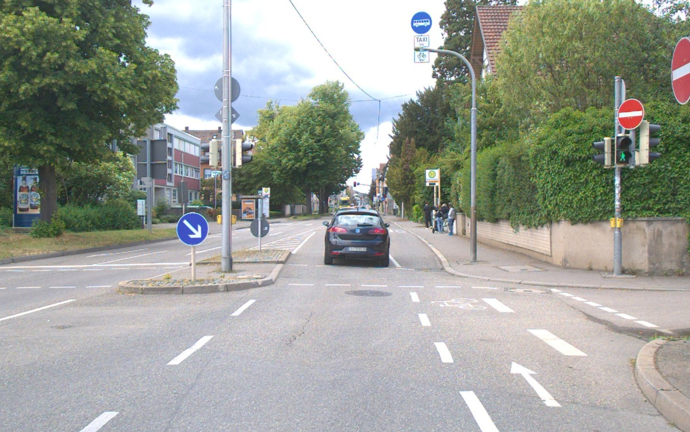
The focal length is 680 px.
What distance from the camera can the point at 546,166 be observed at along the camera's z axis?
16.1m

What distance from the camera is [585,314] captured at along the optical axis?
397 inches

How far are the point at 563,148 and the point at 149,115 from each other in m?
22.7

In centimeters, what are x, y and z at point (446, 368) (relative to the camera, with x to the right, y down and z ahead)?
(98, 140, 661)

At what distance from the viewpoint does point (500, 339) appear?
7.93m

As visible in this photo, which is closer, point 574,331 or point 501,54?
point 574,331

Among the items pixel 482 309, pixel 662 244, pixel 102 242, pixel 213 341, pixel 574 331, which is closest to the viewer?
pixel 213 341

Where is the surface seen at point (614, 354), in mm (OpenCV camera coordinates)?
(2861, 1400, 7226)

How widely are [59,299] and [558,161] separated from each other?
35.5 feet

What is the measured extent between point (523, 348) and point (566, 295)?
201 inches

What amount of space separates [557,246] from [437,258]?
15.7ft

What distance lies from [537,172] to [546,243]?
182 cm

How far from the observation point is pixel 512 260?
61.1 ft

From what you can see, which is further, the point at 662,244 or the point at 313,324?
the point at 662,244

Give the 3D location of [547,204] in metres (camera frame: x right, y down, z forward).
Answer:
(4.89, -0.28, 16.42)

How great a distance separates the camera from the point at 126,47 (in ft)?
90.2

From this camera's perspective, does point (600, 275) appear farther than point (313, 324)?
Yes

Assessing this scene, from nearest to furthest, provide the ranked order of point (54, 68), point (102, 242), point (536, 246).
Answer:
point (536, 246), point (54, 68), point (102, 242)

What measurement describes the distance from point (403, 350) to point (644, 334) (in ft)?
10.4

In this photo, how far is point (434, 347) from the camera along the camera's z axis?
7579mm

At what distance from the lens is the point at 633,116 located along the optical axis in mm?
13721

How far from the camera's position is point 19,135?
974 inches

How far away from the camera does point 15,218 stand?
3795cm
